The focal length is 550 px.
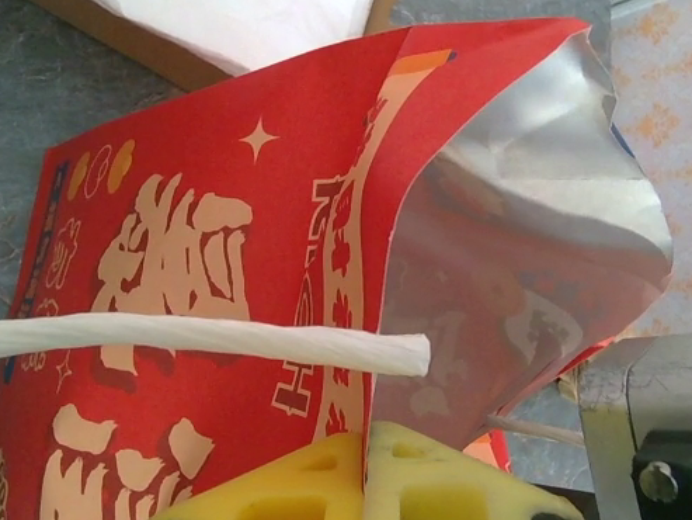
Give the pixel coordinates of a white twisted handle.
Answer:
(177, 346)

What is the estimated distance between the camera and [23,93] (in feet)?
0.896

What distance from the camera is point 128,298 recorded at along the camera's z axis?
0.581 feet

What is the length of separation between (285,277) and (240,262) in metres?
0.018

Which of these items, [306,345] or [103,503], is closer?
[306,345]

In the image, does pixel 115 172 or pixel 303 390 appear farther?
pixel 115 172

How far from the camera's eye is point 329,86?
131 millimetres

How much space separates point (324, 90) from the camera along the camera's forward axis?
0.132 m

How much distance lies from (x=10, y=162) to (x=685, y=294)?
70.5 cm

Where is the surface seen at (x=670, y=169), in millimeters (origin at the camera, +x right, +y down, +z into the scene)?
(417, -116, 688)

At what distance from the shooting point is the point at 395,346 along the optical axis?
0.263 ft

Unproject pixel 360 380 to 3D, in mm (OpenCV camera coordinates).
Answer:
(2, 19, 89)

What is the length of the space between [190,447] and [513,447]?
461mm

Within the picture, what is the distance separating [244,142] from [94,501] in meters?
0.112

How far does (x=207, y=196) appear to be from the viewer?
0.157 meters

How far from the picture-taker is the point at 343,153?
12.1 cm

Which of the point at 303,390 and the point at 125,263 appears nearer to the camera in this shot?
the point at 303,390

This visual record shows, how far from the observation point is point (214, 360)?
5.37 inches
